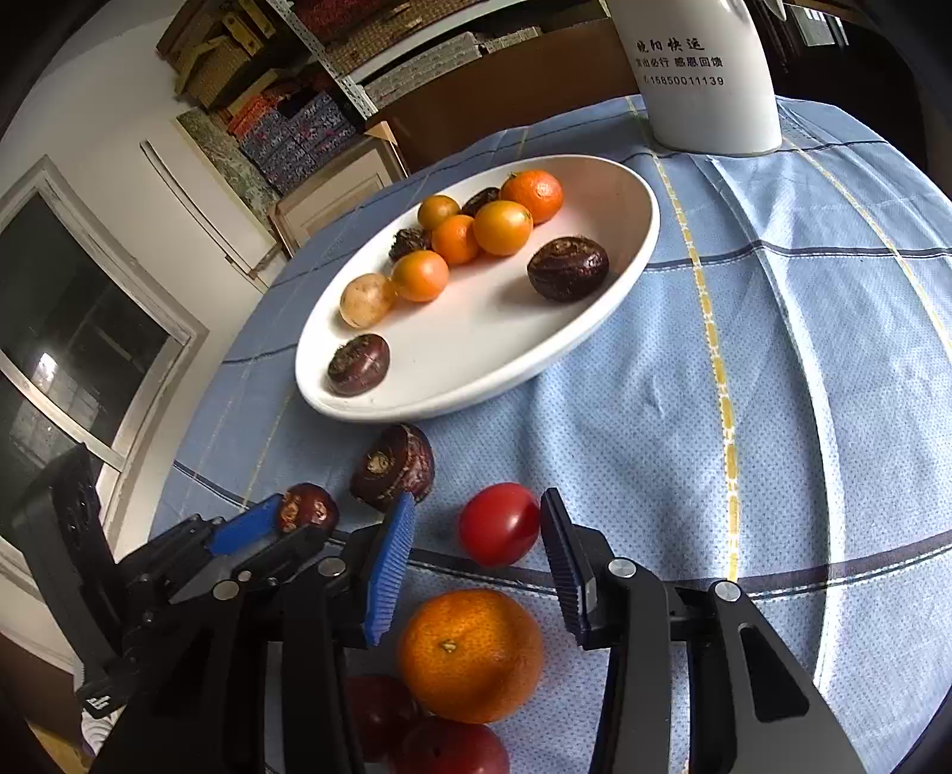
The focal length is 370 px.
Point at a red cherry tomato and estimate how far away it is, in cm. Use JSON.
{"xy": [498, 524], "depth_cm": 11.2}
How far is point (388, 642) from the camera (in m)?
0.13
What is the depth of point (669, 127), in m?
0.23
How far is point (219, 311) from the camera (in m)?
1.10
